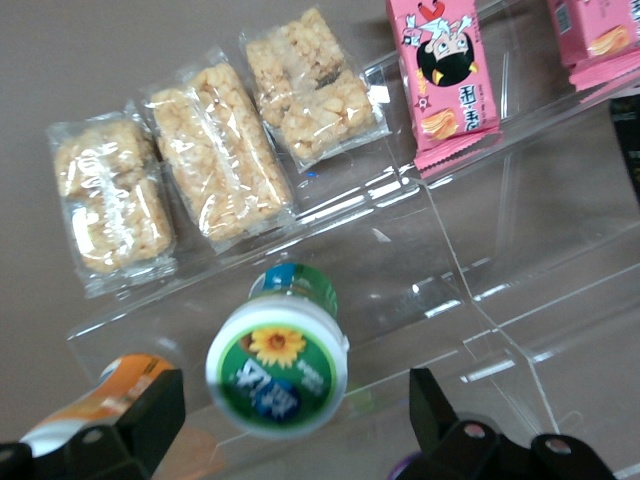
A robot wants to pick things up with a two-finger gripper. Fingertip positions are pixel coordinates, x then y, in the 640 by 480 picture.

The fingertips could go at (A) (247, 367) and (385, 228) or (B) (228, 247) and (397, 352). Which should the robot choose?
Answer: B

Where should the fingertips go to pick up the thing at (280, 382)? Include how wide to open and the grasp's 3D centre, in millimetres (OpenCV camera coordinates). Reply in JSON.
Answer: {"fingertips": [[202, 321], [367, 365]], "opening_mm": 77, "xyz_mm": [-18, 47, 174]}

